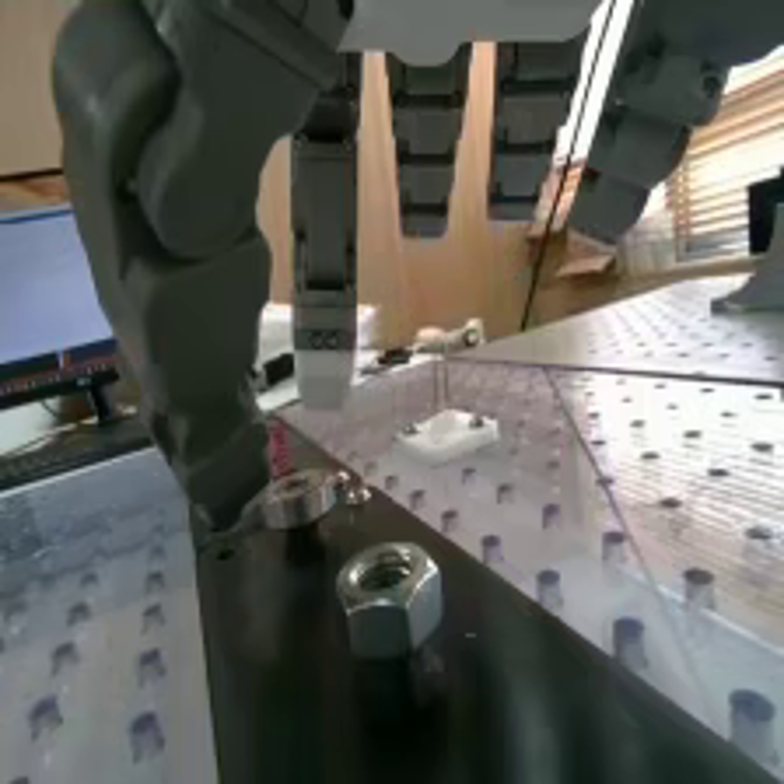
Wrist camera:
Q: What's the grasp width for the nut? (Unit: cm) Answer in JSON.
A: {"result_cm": 1.8}
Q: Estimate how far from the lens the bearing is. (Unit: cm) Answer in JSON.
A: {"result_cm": 14.6}
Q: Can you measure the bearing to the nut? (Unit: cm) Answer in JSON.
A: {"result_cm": 6.7}
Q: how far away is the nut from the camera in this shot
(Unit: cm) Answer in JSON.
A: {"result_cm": 8.5}
